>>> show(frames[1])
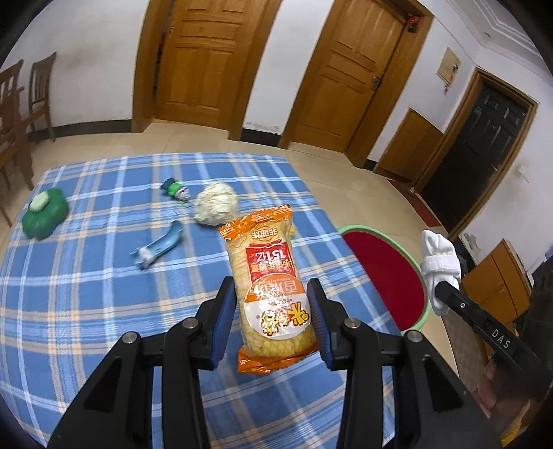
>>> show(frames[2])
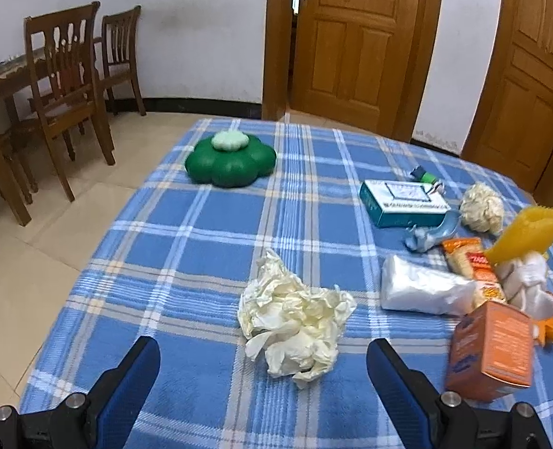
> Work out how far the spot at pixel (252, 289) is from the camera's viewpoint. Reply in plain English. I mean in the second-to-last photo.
Estimated at 4 in.
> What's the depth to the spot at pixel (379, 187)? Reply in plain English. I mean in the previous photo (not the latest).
It's about 77 in away.
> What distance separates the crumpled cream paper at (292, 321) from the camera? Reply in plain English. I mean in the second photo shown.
Looks like 6 in.
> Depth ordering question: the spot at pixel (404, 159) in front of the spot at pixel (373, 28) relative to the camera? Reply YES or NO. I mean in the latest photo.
YES
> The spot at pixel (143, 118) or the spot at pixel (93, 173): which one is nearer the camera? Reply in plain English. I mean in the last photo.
It's the spot at pixel (93, 173).
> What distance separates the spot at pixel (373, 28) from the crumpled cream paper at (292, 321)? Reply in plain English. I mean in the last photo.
Around 78 in, point to point.
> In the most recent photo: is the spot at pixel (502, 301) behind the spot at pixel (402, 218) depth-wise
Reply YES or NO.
NO
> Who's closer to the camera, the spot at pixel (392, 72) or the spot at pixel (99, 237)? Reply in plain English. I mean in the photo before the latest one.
The spot at pixel (99, 237), by the look of it.
